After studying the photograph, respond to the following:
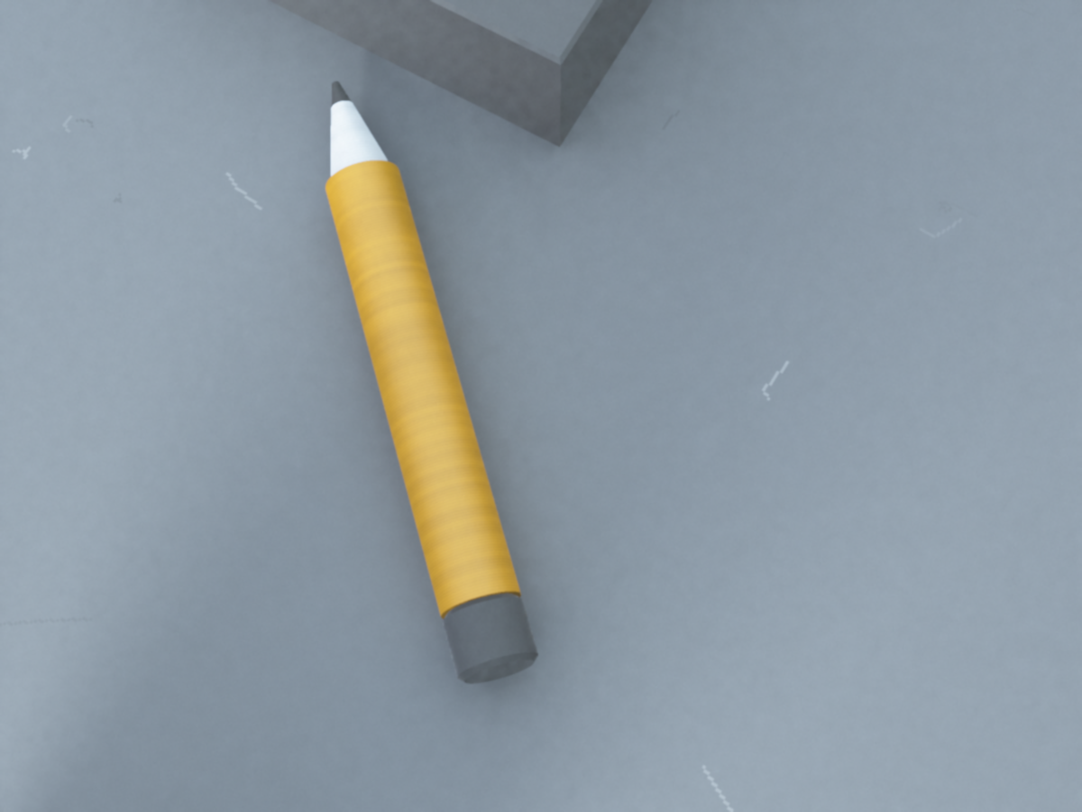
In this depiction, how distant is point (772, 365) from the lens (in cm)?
30.7

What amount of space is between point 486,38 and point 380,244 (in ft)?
0.136

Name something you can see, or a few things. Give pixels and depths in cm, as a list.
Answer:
- marker (426,408): 28.9 cm

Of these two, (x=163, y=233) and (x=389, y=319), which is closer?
(x=389, y=319)

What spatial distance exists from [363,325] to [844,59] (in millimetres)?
110

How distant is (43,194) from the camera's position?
12.55 inches

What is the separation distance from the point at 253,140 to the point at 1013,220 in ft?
0.478

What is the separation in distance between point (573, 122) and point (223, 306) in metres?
0.075

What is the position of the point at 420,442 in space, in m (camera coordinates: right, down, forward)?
(-0.021, 0.006, 0.287)

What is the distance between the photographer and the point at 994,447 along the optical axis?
0.301 metres

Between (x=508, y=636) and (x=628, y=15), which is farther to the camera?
(x=628, y=15)

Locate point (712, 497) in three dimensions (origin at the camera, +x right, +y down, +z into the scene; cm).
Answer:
(3.1, 1.6, 29.8)

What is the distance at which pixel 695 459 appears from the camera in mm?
301

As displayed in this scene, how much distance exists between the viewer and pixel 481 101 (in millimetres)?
322

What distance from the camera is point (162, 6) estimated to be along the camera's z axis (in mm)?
333

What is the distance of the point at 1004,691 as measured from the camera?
287mm

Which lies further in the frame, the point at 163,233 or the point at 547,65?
the point at 163,233

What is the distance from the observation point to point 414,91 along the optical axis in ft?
1.070
